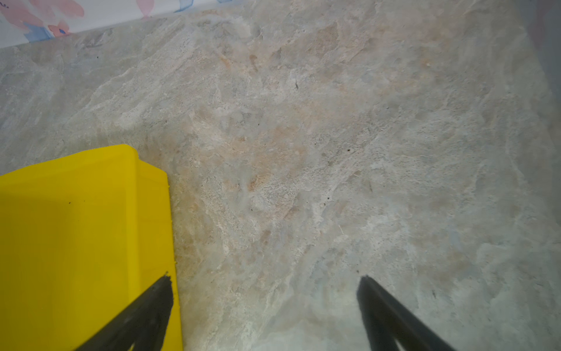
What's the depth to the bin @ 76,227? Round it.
26 centimetres.
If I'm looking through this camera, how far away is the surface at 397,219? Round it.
23 centimetres.
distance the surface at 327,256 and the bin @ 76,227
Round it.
33 centimetres.
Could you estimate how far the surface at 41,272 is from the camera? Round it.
24 centimetres.
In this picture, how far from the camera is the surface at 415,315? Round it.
21 centimetres.
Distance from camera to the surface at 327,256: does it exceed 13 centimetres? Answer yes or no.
Yes.
